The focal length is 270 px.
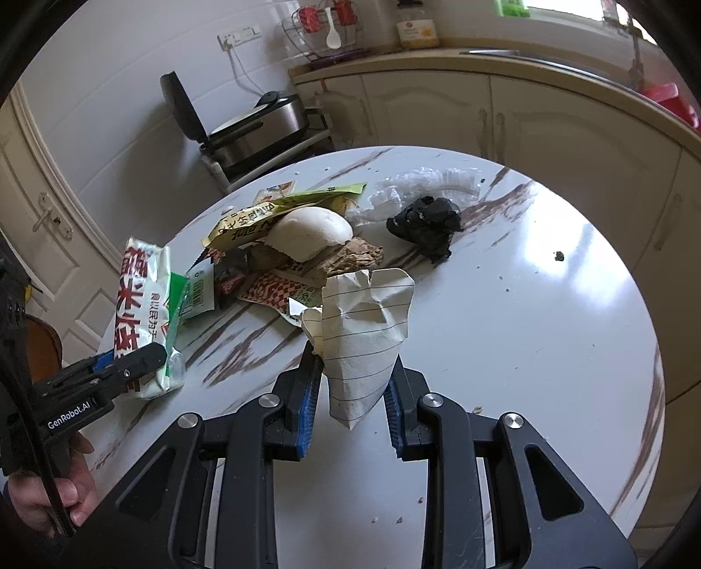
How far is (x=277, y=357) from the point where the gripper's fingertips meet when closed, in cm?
6.8

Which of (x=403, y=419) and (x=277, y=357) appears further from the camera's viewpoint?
(x=277, y=357)

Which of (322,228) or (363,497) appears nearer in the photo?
(363,497)

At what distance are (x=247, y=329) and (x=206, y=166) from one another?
986 mm

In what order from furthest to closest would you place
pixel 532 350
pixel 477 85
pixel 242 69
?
1. pixel 242 69
2. pixel 477 85
3. pixel 532 350

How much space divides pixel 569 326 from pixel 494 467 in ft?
0.39

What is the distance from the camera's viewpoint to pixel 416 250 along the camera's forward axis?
0.20 m

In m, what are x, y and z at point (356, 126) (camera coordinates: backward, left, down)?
(-0.882, -0.041, -0.579)

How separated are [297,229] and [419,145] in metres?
0.69

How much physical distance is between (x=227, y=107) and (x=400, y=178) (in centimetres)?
109.4

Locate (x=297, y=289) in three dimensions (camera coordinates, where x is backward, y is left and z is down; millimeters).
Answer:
(-201, 36, 5)

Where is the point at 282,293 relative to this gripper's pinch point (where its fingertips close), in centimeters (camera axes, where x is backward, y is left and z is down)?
(-7.3, 4.9, -2.9)

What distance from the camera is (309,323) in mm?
118

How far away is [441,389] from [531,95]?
584 mm

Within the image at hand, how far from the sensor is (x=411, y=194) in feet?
0.66

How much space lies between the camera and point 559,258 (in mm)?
156

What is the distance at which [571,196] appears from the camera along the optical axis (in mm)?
424

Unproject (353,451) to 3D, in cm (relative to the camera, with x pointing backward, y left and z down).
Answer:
(-12.4, -0.4, 8.9)

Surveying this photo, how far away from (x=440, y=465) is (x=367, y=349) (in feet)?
0.16

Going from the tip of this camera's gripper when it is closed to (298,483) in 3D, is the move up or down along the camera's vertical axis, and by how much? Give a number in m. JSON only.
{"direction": "down", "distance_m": 0.074}

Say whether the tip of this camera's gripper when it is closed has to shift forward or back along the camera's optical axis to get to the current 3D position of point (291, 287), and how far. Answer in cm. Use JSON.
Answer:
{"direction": "forward", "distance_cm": 7.5}

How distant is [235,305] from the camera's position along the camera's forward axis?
220mm

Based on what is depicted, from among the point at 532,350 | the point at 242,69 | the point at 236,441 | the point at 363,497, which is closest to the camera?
the point at 236,441

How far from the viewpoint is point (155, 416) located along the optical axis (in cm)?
16.7

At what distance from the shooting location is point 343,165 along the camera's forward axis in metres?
0.33

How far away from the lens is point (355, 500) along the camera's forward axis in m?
0.10

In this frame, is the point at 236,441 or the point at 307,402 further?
the point at 307,402
